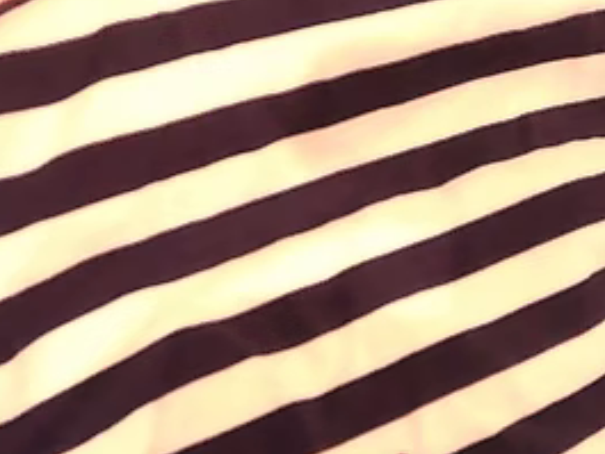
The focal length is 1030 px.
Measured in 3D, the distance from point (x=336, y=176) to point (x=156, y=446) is 74 millimeters.
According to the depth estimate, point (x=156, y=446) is 206 millimeters from the camera.
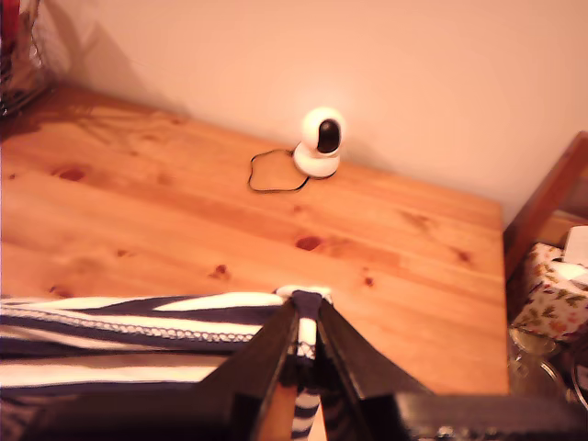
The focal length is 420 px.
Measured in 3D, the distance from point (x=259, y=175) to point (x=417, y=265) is 314 millimeters.
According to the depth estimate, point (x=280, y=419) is 95 millimeters from the camera.
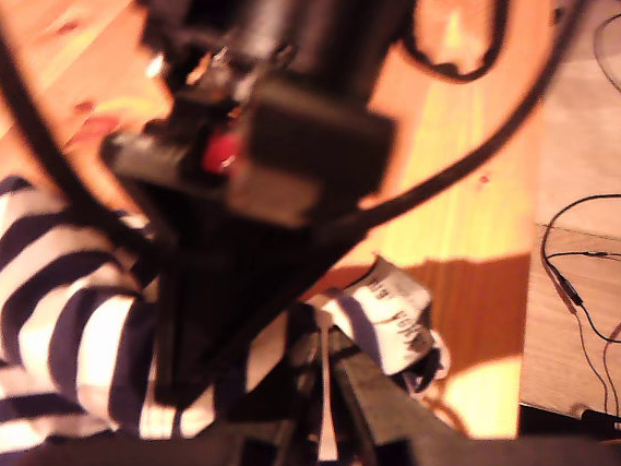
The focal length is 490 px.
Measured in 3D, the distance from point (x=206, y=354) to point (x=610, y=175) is 1621 millimeters.
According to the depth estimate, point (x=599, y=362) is 1127 millimeters from the camera.
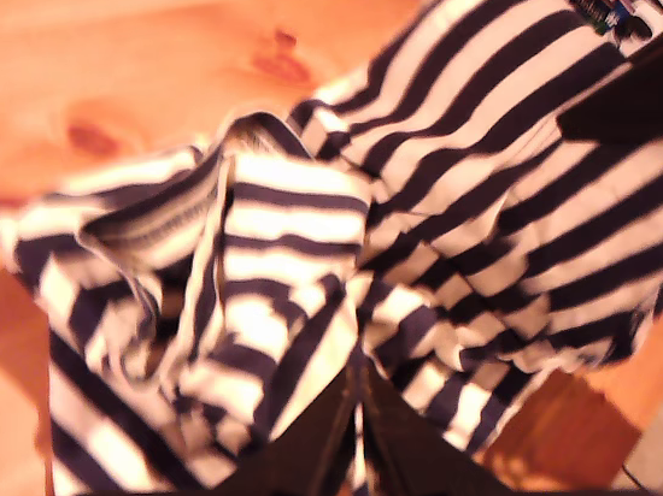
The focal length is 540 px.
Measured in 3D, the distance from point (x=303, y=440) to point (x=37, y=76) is 252 millimeters.
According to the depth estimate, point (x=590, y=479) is 289 millimeters from the camera.
